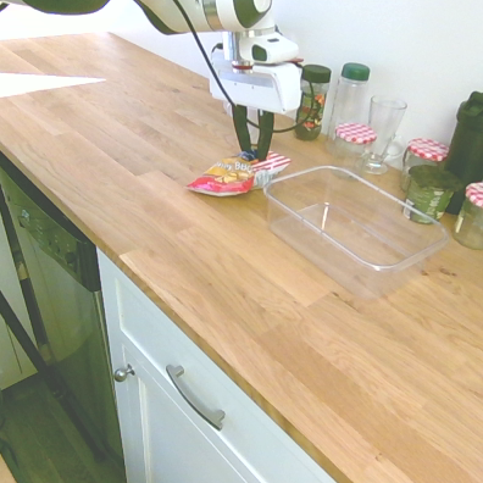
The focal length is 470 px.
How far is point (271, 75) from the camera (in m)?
0.752
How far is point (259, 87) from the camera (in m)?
0.785
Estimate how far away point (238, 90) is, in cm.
82.7
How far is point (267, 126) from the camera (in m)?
0.828
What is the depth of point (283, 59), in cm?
73.7
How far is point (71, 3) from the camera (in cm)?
32.3
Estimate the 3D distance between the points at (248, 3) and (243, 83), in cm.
17.4
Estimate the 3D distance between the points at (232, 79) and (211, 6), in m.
0.184
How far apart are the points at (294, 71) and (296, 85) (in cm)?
2.2
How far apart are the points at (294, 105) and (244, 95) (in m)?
0.101
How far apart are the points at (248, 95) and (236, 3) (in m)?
0.188
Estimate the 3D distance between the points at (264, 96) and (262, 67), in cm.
5.0
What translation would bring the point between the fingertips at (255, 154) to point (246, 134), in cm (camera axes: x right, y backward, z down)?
-1.6, 0.0, -3.7
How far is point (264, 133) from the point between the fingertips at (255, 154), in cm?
6.5
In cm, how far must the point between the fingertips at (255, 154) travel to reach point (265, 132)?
6.6
